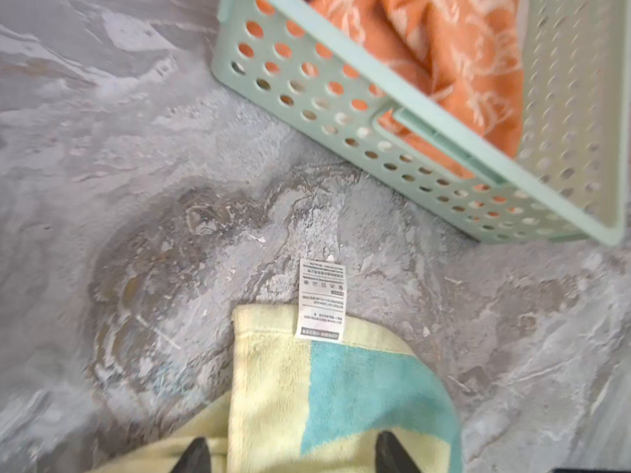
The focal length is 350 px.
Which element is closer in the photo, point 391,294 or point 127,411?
point 127,411

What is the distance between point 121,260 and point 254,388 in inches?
3.46

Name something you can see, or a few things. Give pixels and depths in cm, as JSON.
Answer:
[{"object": "small white tag", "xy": [321, 299], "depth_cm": 20.8}]

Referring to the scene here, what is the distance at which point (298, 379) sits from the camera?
0.187m

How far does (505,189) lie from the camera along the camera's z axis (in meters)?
0.205

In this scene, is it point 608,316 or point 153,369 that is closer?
point 153,369

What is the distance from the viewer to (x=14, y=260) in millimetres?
146

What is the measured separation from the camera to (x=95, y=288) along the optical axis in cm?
15.8

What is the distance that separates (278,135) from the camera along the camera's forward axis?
218mm

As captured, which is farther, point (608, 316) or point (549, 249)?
point (608, 316)

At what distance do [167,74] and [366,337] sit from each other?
18.4cm

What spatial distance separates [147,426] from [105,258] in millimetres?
78

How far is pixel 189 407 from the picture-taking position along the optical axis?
168 millimetres

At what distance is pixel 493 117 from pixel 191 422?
308 mm

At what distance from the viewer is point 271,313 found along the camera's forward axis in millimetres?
191

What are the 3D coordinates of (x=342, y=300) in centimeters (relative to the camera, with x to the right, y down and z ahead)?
(1.5, 3.7, 21.5)

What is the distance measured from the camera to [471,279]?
0.274 meters

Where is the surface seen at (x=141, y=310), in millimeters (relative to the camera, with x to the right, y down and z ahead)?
(-86, 34, 166)
